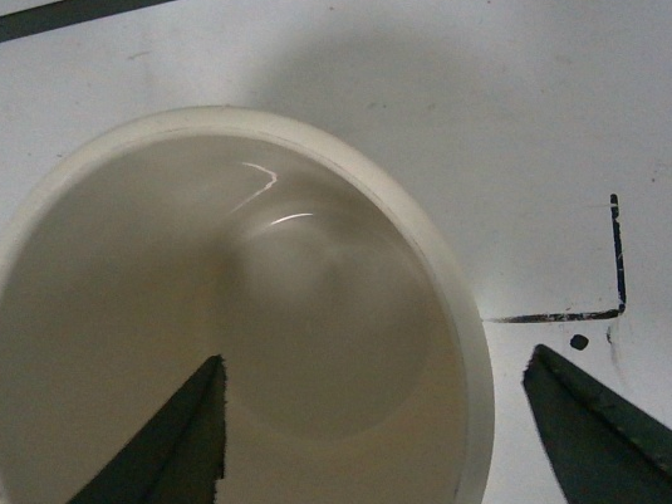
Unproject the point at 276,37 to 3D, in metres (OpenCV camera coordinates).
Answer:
(-0.020, -0.073, 0.168)

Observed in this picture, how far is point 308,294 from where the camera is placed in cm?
16.2

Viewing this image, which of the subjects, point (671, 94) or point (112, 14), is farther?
point (112, 14)

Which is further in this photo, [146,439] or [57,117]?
[57,117]

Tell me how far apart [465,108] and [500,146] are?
0.016 meters

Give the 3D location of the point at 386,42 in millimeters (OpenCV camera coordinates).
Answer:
(16, -68, 161)

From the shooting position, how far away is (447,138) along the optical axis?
0.157 meters

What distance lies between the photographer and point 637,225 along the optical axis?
0.482 feet

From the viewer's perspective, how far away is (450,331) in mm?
73

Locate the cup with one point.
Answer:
(224, 319)

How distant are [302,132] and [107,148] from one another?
3.5 cm

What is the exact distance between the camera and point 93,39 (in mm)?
182

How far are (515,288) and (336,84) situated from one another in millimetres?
86

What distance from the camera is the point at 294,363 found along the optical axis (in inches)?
6.39

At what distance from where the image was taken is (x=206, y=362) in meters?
0.094

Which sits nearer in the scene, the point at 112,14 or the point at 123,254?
the point at 123,254

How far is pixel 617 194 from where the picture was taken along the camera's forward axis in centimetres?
14.8

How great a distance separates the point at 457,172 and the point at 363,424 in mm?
83
